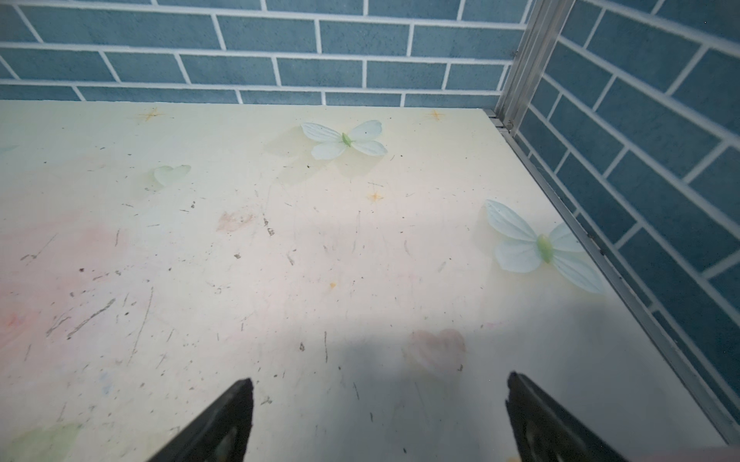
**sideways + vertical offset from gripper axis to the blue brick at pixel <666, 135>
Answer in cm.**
right by 27.8 cm, up by 6.0 cm

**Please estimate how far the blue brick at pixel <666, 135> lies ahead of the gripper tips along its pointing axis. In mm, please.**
204 mm

